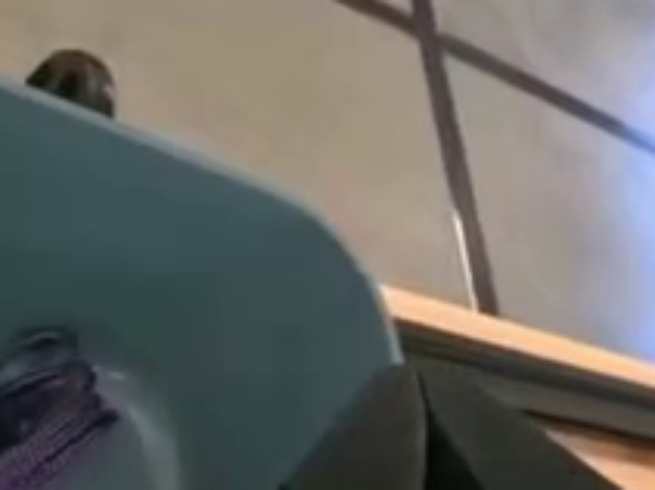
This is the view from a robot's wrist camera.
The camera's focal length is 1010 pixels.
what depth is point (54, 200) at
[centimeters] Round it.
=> 23 centimeters.
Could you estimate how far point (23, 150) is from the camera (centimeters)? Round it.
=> 22 centimeters.
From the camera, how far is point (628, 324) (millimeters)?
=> 2260 millimeters.
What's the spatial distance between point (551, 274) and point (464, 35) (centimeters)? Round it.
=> 65 centimeters.
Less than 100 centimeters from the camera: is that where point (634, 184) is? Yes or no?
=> No.
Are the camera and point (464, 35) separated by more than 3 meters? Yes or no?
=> No.
